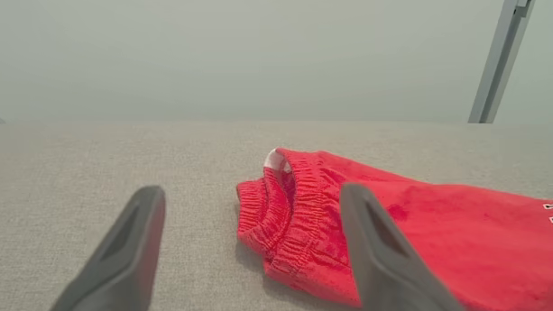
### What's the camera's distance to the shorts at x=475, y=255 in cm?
29.1 cm.

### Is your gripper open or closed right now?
It's open.

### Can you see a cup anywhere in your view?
No, there is no cup in view.

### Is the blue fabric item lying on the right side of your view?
It's on the right, but it's red.

